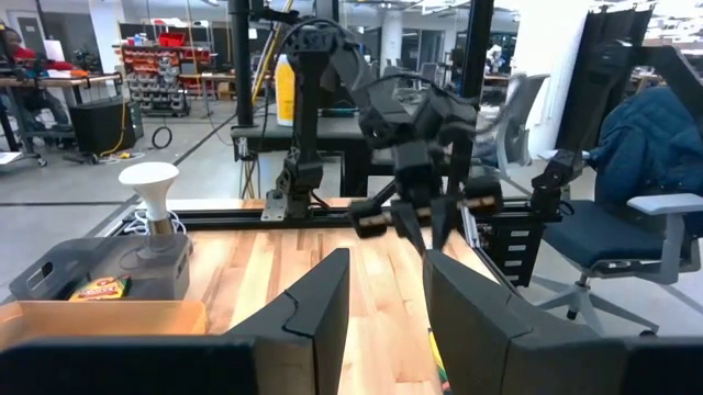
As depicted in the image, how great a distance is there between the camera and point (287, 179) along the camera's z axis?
76.1cm

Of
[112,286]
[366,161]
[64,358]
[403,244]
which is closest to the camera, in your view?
[64,358]

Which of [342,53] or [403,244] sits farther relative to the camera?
[403,244]

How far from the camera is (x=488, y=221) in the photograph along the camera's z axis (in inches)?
32.48

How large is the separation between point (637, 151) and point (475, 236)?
1213 mm

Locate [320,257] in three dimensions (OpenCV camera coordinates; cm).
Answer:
(-6.7, 10.8, 68.7)

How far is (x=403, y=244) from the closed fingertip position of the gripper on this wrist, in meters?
0.64

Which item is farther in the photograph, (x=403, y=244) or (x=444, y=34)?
(x=444, y=34)

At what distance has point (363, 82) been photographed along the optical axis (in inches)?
21.34

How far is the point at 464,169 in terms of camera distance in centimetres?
77.8

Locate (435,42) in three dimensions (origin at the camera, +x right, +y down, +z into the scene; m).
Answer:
(1.006, -1.985, 4.412)

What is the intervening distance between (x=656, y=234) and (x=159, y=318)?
169.1cm

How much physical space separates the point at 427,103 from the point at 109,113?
4696mm

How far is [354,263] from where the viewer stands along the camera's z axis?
0.67m

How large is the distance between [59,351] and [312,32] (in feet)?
2.08

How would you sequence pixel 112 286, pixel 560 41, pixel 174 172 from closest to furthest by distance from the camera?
pixel 112 286 < pixel 174 172 < pixel 560 41

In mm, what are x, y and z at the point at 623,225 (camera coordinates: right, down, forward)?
(1091, 98, 1430)

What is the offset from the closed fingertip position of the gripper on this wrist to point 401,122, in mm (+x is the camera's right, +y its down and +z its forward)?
(54, -127, 378)

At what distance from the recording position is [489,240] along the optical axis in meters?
0.85

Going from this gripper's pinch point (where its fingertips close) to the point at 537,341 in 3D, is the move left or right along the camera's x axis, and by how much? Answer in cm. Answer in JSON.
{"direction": "right", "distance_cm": 1.9}

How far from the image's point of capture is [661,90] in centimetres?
144.8

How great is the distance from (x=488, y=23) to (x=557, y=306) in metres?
1.31

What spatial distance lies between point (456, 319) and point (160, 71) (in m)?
5.53

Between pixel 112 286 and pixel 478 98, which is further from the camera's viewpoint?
pixel 478 98

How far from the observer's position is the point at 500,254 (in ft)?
2.85

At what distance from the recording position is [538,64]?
362.2 centimetres

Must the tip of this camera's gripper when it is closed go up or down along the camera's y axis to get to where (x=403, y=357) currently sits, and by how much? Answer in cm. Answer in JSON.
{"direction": "down", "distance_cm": 18.5}
